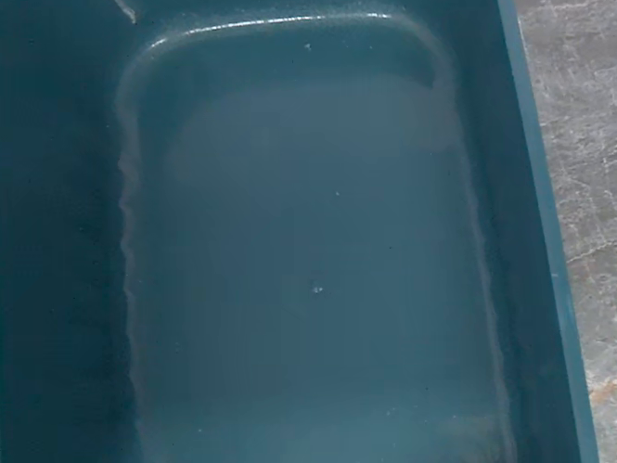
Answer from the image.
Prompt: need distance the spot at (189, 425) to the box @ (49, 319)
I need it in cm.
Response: 5.8 centimetres.

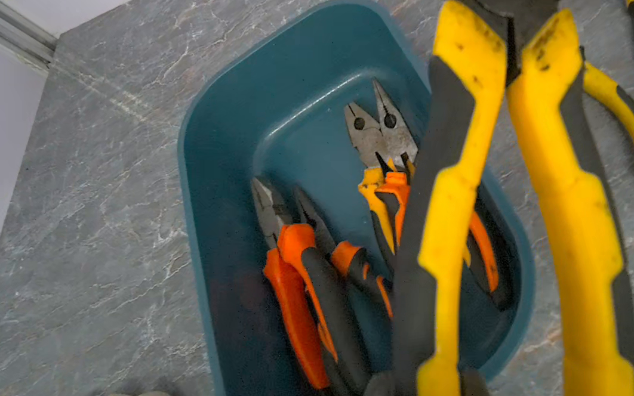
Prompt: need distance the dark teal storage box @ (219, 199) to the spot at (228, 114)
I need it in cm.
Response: 6.3 centimetres.

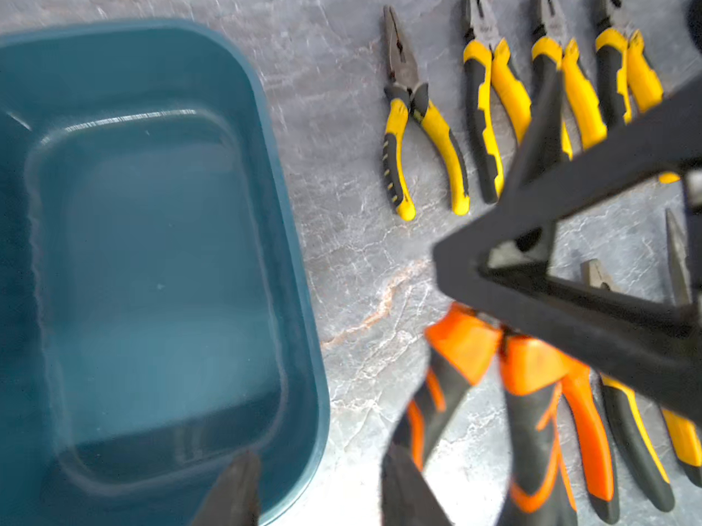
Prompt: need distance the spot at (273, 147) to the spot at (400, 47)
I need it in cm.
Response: 15.9 centimetres.

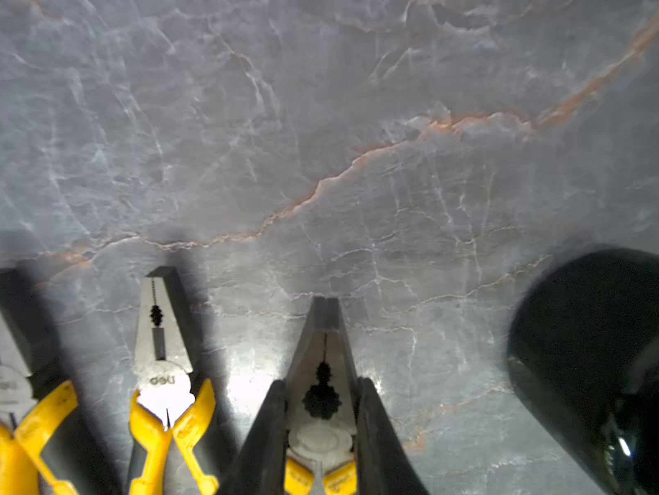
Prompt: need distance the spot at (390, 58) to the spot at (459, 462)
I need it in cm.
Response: 19.2 centimetres.

